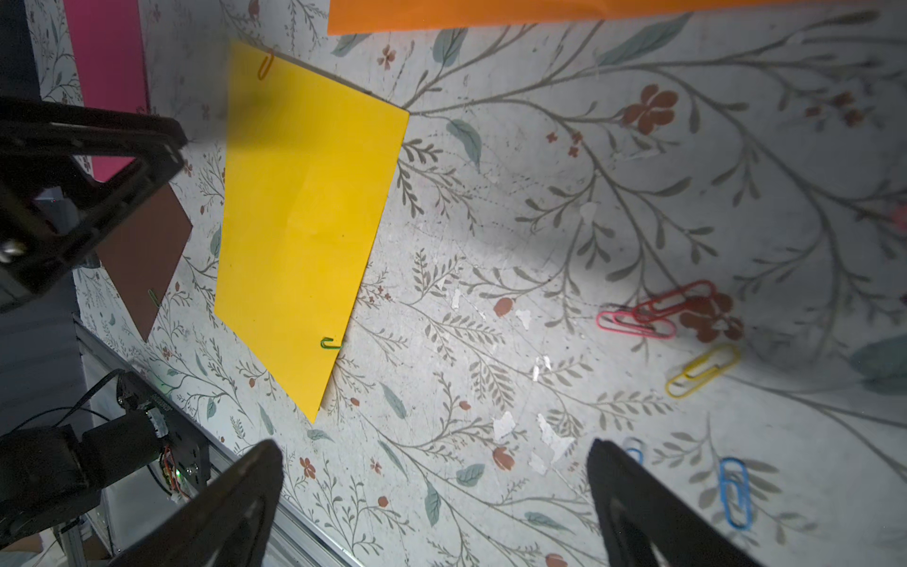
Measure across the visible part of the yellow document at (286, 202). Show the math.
Real span ≈ 20.8 cm
Opposite edges: (246, 343), (322, 76)
Apparent span = √((322 − 246)² + (343 − 76)²) = 278 px
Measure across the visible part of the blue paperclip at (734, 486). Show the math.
Real span ≈ 2.9 cm
Opposite edges: (731, 457), (739, 530)
Apparent span = √((739 − 731)² + (530 − 457)²) = 73 px
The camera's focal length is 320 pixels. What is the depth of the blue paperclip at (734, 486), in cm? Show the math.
Depth = focal length × real span / apparent span = 320 × 2.9 / 73 = 12.7 cm
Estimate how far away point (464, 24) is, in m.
0.143
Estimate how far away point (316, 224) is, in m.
0.210
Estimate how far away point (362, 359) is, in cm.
21.2
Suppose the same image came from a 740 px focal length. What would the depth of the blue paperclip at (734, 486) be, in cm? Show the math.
Depth = focal length × real span / apparent span = 740 × 2.9 / 73 = 29.4 cm
